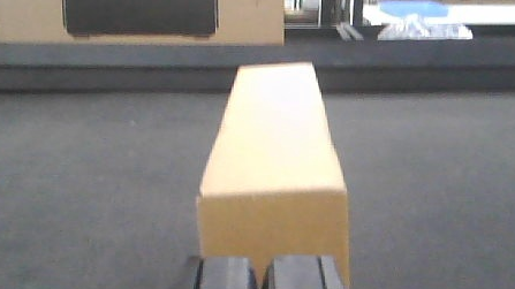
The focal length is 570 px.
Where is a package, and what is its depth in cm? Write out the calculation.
Position in the image: (271, 199)
Opposite edges: (204, 173), (341, 173)
Apparent span = 341 − 204 = 137 px
Physical span ≈ 5.2 cm
Distance = focal length × physical span ÷ apparent span = 570 × 5.2 ÷ 137 = 21.6 cm
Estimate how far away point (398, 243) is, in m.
0.470
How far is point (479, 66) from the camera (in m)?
0.924
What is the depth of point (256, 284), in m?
0.110
